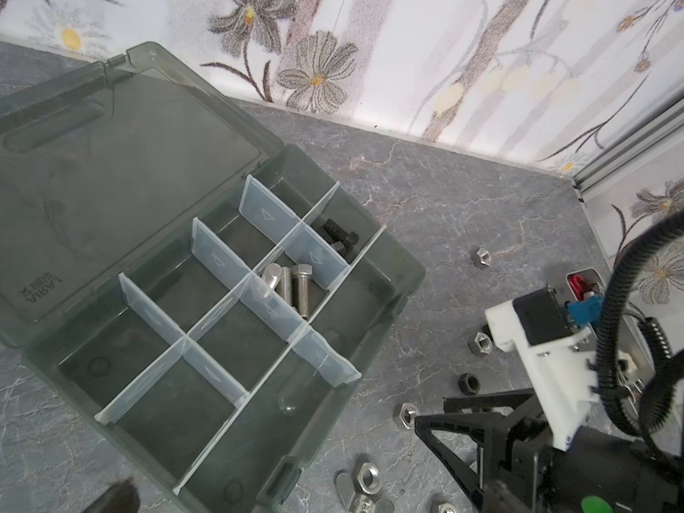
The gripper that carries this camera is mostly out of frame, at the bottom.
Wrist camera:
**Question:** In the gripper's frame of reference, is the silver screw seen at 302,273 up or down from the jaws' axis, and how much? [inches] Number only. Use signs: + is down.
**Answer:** 1.7

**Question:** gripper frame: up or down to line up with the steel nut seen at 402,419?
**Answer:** down

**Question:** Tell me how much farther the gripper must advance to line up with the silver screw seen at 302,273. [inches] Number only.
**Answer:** 10.2

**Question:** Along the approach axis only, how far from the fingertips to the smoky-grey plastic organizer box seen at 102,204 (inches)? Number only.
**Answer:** 10.5

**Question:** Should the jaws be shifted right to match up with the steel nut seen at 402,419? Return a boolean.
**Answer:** True

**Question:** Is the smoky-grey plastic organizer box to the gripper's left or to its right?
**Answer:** left

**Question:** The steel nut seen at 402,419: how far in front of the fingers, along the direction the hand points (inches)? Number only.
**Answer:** 7.7

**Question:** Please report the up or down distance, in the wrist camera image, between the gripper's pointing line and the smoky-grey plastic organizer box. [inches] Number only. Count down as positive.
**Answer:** -0.8

